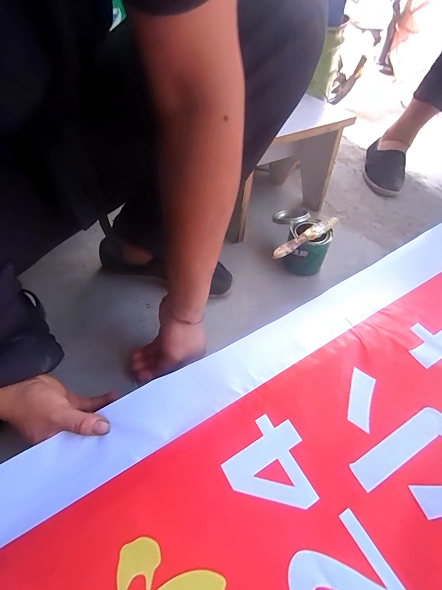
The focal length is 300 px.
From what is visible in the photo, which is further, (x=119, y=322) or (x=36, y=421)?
(x=119, y=322)

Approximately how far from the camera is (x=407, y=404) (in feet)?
1.271

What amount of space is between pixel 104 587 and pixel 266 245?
1.972 feet

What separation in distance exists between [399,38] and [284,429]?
253.9 cm

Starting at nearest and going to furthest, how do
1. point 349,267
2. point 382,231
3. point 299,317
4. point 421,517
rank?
1. point 421,517
2. point 299,317
3. point 349,267
4. point 382,231

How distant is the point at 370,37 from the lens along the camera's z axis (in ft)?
6.134

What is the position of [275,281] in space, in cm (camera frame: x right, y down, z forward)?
(11.1, -2.7, 61.9)

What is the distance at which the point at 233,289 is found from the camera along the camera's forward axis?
0.586 meters

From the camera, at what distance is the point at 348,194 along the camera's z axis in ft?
2.700

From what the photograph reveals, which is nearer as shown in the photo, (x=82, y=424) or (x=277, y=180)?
(x=82, y=424)

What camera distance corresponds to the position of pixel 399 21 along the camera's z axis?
1.846 meters

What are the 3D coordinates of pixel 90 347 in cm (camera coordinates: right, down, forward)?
(-21.5, 8.6, 50.1)

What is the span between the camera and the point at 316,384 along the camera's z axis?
402mm

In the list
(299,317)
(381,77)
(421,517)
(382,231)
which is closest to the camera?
(421,517)

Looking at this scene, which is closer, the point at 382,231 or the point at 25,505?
the point at 25,505

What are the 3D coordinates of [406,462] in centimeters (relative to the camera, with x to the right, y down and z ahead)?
(21.5, 19.4, 35.1)

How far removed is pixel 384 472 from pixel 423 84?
0.870 meters

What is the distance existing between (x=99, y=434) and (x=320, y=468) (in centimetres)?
26.2

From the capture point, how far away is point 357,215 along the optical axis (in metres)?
0.764

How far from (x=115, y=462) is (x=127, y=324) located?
0.234m

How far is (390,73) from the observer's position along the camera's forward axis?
2.001m

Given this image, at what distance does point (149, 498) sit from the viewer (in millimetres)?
335

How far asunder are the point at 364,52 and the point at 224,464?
251.4 cm
